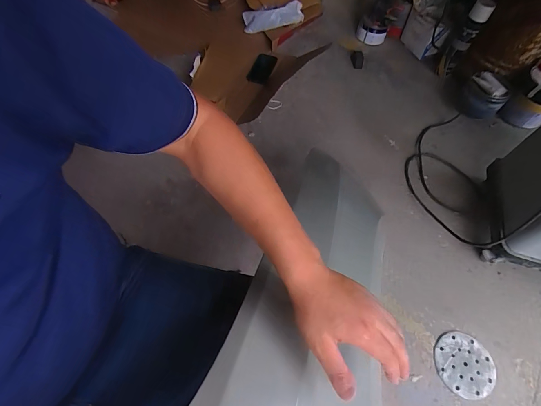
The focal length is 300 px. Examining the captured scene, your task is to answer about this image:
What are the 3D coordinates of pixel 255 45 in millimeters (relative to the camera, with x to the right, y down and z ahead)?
(-53, -561, 1079)

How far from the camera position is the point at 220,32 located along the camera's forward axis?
107.8 cm

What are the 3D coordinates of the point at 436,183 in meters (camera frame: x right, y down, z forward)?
(0.512, -0.061, 0.931)

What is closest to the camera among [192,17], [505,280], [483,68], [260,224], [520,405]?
[260,224]

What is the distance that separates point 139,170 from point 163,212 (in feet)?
0.467

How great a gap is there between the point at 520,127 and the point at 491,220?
0.398 meters

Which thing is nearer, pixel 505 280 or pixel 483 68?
pixel 505 280

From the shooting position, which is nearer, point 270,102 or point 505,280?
point 505,280

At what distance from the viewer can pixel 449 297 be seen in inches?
30.63

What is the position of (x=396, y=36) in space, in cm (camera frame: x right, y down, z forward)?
(43.1, -57.0, 103.6)

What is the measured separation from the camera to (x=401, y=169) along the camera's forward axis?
0.929 meters

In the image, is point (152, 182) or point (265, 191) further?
point (152, 182)

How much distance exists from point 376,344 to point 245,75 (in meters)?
0.978

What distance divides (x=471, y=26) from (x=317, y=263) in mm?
983

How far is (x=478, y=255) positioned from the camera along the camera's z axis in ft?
2.698

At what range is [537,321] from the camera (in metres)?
0.752

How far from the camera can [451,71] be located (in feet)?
3.384

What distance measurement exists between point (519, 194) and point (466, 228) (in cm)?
14.7

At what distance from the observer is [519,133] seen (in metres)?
0.990

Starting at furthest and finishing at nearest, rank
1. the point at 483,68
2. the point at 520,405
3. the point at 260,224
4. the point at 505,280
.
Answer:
1. the point at 483,68
2. the point at 505,280
3. the point at 520,405
4. the point at 260,224

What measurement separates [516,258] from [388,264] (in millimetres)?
294

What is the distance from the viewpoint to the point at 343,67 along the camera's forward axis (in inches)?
42.23

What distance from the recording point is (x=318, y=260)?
33.2 cm
